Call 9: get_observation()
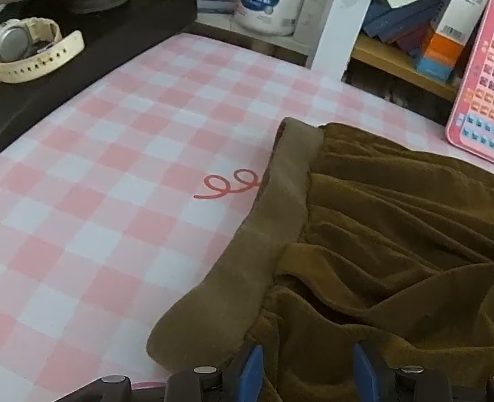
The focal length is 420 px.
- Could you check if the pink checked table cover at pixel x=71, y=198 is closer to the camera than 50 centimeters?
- yes
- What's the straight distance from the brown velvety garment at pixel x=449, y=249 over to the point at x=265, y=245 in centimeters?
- 12.5 centimeters
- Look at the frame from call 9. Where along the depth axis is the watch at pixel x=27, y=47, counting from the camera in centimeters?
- 33.2 centimeters
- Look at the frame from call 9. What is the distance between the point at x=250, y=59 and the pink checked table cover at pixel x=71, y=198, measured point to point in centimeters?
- 28.7 centimeters
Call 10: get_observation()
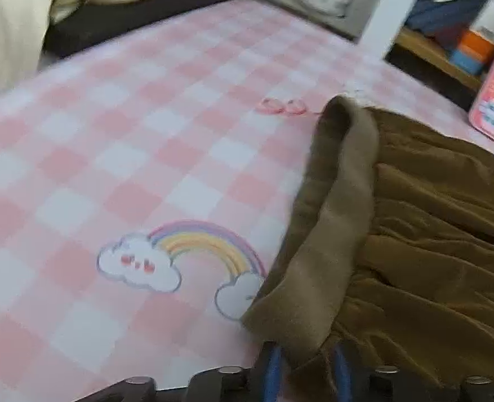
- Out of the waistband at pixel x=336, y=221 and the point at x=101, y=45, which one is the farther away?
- the point at x=101, y=45
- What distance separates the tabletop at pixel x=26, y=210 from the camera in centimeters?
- 19.9 centimeters
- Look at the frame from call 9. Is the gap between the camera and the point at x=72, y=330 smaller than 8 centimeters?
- no
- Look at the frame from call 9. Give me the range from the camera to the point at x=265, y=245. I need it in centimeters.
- 22.3 centimeters
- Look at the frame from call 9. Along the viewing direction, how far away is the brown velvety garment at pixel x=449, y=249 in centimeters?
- 25.1 centimeters
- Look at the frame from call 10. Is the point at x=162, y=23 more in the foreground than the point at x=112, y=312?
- no
